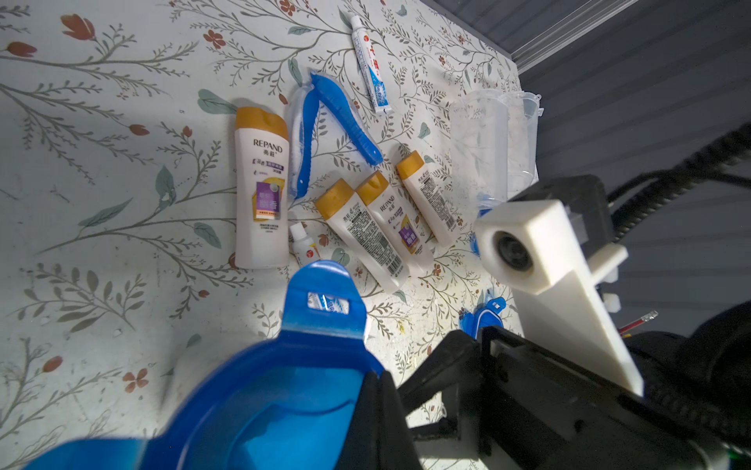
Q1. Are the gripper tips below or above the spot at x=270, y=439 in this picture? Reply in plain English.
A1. The gripper tips appear above the spot at x=270, y=439 in the picture.

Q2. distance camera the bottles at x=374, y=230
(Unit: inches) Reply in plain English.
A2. Looks like 10.2 inches.

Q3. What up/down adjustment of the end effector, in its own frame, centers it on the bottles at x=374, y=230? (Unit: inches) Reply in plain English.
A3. You'd move 1.0 inches down.

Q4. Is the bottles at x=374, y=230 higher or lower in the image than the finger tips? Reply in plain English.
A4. The bottles at x=374, y=230 is higher in the image.

